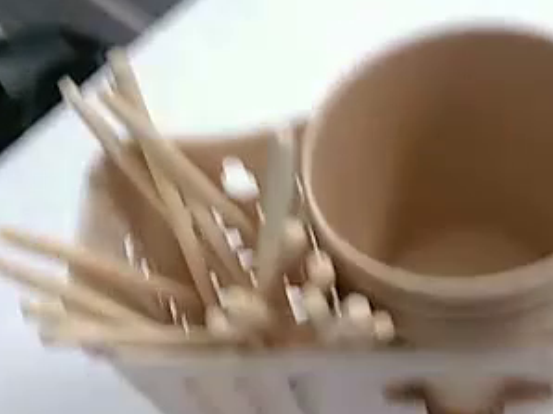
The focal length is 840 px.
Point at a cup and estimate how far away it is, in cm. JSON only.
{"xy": [474, 158], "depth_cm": 21.9}
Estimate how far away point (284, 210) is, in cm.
18.5
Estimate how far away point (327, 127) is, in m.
0.18
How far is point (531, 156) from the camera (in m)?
0.21
